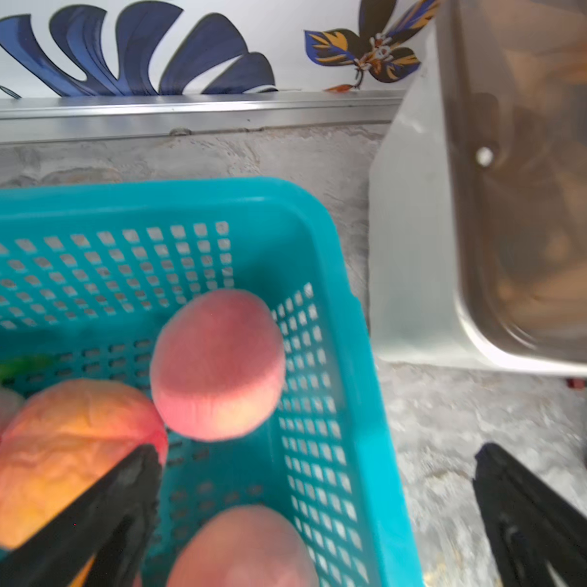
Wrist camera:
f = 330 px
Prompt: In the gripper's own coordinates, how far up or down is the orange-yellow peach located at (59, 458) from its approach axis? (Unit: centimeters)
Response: down: 3.9 centimeters

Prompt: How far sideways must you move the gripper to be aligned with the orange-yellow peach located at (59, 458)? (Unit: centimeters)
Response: left: 11.0 centimeters

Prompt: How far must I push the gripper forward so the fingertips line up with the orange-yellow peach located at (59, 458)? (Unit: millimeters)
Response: about 29 millimeters

